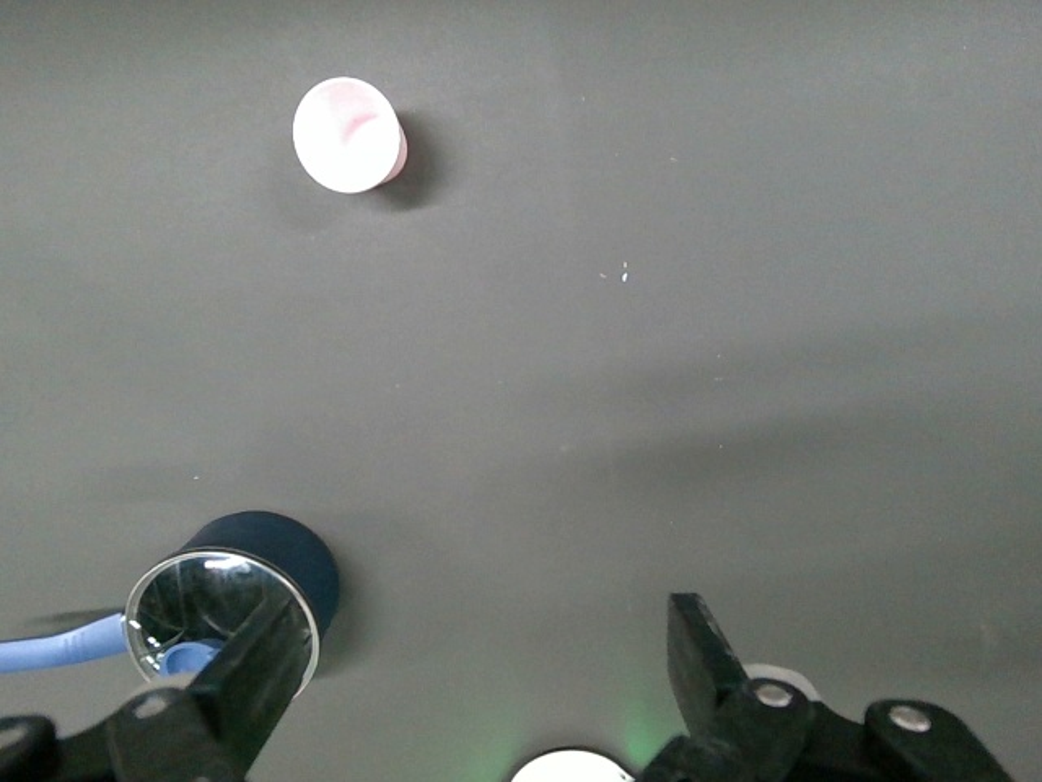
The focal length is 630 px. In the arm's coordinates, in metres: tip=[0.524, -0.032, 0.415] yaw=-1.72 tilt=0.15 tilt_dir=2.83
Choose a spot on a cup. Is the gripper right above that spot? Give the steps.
Cup: pixel (349, 139)
Spot straight below the gripper: (525, 359)
Error right in the picture ≈ -0.128 m
Error up in the picture ≈ 0.179 m
Picture right, in the arm's axes = (cos(yaw), sin(yaw)) = (cos(-1.72), sin(-1.72)) = (-0.149, -0.989)
Picture up, in the arm's axes = (-sin(yaw), cos(yaw)) = (0.989, -0.149)
Move = error right × picture right + error up × picture up = -0.128 × (-0.149, -0.989) + 0.179 × (0.989, -0.149) = (0.196, 0.100) m
Goal = tip + move = (0.524, -0.032) + (0.196, 0.100) = (0.720, 0.068) m
Distance to move = √(0.196² + 0.100²) = 0.220 m
Lined up (within 0.02 m)? 0.220 ≥ 0.02, so no
